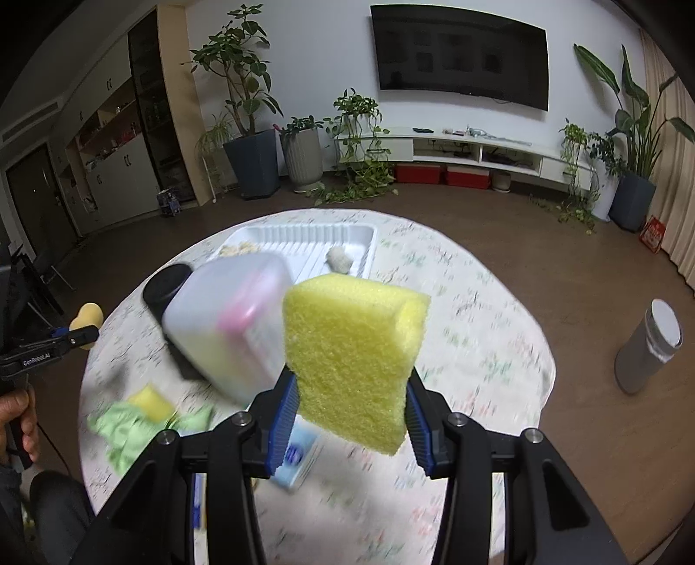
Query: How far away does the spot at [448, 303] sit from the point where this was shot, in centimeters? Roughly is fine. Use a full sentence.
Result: The spot at [448, 303] appears at a camera distance of 32 cm.
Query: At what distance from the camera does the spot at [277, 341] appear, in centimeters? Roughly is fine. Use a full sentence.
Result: Seen from the camera, the spot at [277, 341] lies at a depth of 19 cm.
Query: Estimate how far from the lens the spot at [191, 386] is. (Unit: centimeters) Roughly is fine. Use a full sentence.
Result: Along the camera's viewing axis, the spot at [191, 386] is 27 cm out.
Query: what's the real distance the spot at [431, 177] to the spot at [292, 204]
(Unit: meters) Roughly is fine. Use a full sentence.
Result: A straight line from the spot at [431, 177] to the spot at [292, 204] would be 1.04 m long.
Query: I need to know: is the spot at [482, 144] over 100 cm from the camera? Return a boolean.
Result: true
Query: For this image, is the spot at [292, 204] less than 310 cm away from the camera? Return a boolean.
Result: true
